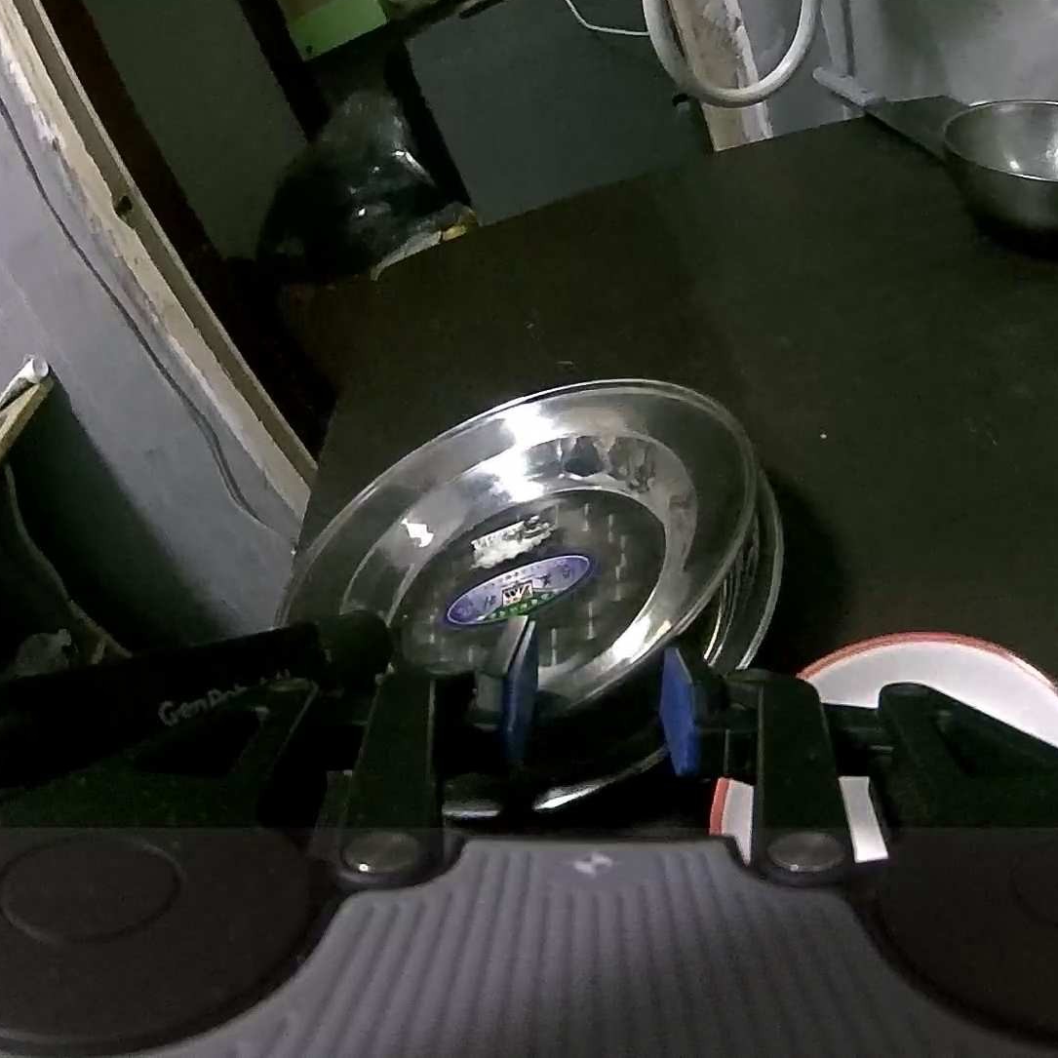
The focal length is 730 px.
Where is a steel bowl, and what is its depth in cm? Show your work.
Location: (594, 510)
Opposite edges: (405, 655), (716, 403)
Size in pixels = sqrt((716 - 405)^2 + (655 - 403)^2) = 400 px
Real size ≈ 11.7 cm
Depth = focal length * real size / size in pixels = 730 * 11.7 / 400 = 21.4 cm
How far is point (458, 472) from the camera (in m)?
0.245
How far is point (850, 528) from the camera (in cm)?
23.1
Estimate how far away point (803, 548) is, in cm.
23.3
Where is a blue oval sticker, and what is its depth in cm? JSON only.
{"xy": [513, 593], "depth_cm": 20.6}
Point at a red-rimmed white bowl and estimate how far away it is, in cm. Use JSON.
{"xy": [978, 673], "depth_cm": 14.4}
